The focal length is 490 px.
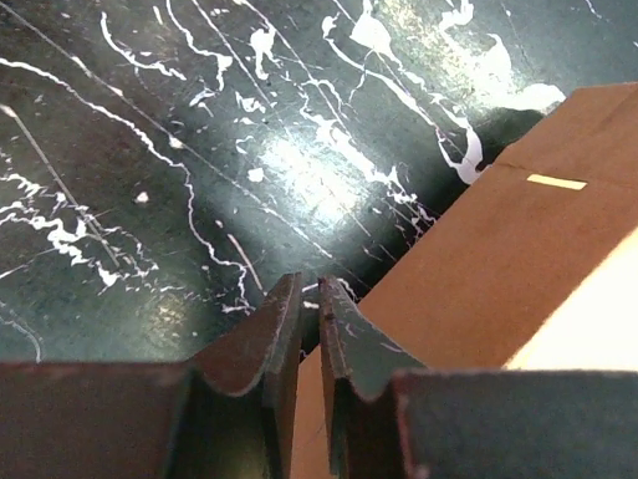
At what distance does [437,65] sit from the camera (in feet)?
0.717

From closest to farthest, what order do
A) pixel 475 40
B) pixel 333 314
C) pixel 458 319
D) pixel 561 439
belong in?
pixel 561 439, pixel 333 314, pixel 458 319, pixel 475 40

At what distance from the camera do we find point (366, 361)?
82 millimetres

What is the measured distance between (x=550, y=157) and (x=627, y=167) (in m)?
0.038

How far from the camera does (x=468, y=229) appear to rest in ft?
0.609

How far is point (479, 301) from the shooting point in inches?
5.88

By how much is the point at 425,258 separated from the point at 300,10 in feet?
0.385

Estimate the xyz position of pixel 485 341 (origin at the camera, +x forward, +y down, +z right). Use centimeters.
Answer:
(13.6, 2.8, 4.6)

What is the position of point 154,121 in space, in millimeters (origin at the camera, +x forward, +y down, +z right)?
(199, -49, -68)

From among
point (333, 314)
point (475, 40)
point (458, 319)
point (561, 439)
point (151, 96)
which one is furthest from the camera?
point (475, 40)

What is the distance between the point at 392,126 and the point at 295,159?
0.154 ft

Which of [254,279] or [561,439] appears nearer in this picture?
[561,439]

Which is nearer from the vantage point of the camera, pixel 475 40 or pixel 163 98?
pixel 163 98

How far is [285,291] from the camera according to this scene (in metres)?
0.124

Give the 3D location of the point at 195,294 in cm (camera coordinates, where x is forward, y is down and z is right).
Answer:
(21.3, 2.4, -5.4)

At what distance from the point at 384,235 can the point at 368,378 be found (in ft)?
0.516

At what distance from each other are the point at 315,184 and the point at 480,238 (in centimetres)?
7.6

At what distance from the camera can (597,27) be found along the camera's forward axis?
0.231 metres

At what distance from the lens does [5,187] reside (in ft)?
0.630

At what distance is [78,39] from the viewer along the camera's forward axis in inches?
7.43

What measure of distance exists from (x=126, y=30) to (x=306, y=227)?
0.362ft

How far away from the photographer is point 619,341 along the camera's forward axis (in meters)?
0.131
